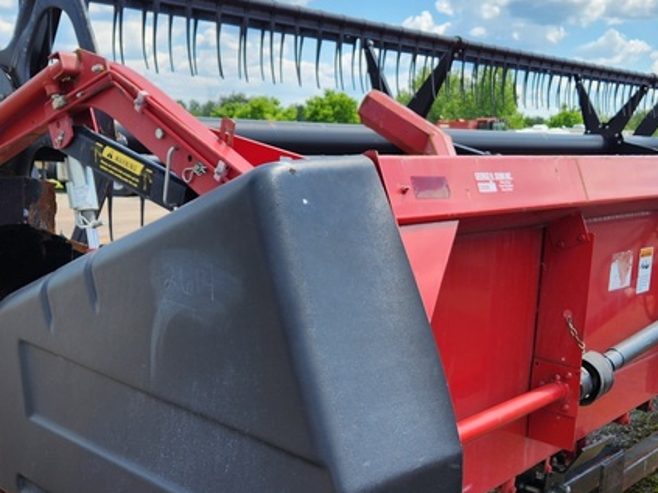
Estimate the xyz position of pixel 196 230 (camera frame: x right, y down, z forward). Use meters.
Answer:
(-0.21, -0.02, 1.38)

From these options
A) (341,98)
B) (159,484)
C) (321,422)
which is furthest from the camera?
(341,98)

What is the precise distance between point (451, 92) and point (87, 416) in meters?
3.07

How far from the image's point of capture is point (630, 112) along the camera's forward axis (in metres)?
5.13

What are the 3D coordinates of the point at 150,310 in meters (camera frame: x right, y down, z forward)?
(-0.31, 0.11, 1.48)

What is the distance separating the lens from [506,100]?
4622 millimetres

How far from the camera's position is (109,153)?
1.87m

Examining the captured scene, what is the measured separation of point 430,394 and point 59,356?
79 cm

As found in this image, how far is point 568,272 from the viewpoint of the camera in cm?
215

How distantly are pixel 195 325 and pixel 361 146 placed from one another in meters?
2.01

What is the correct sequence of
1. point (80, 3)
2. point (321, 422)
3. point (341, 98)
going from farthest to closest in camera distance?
point (341, 98)
point (80, 3)
point (321, 422)

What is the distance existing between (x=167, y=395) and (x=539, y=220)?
3.54 ft

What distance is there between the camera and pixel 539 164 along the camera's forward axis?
187 cm

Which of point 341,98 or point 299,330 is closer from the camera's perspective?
point 299,330

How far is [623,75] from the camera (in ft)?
17.3

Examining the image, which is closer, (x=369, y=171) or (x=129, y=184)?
(x=369, y=171)

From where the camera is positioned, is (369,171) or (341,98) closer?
(369,171)

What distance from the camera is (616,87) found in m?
5.35

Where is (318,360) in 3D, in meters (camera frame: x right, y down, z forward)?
(-0.02, 0.17, 1.25)

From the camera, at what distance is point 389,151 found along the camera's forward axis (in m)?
3.52

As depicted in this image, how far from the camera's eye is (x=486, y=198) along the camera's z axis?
1697 mm

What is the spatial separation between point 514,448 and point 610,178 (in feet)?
2.55

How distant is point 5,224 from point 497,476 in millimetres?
1514
